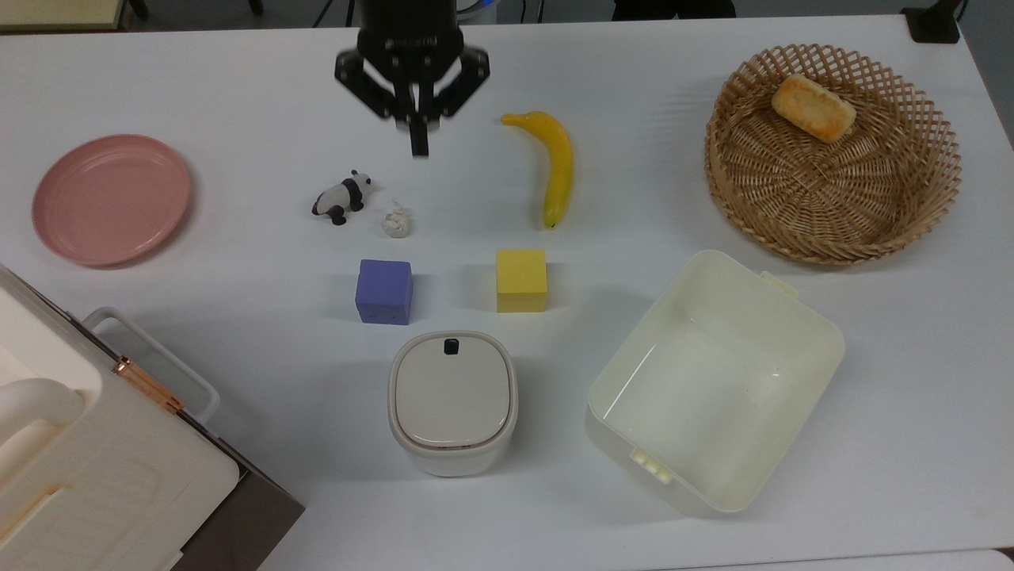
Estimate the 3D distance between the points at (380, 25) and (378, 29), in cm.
0.5
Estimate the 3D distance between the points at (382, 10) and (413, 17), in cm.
2.3
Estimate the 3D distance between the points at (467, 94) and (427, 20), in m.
0.086
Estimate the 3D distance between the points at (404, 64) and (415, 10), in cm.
6.4
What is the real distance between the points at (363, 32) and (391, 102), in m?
0.070
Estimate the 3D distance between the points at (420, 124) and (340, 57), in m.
0.084
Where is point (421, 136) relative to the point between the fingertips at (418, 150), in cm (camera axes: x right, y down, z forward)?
0.5, -0.7, -2.4
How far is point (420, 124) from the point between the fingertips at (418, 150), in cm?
3.7
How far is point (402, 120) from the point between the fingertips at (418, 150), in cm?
4.5
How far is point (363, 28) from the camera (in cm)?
54.0
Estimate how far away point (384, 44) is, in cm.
54.9
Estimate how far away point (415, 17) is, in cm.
50.7
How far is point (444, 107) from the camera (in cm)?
59.5
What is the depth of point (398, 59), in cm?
54.9
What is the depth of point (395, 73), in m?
0.559
